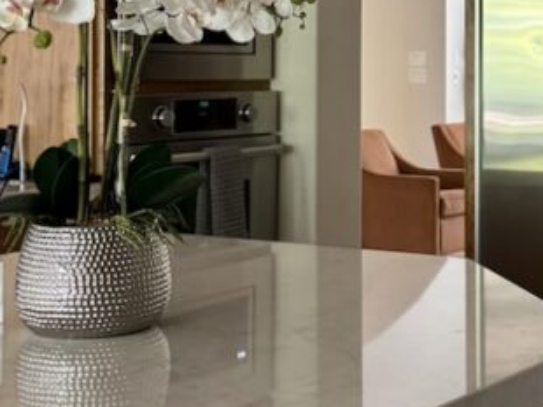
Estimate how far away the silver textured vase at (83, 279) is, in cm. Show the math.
Edges: (14, 279), (172, 279)
Actual size ~ 18.8 cm
Size in pixels = 172 - 14 = 158 px
Focal length ~ 1330 px
Distance = focal length * actual size / size in pixels = 1330 * 18.8 / 158 = 158.3 cm
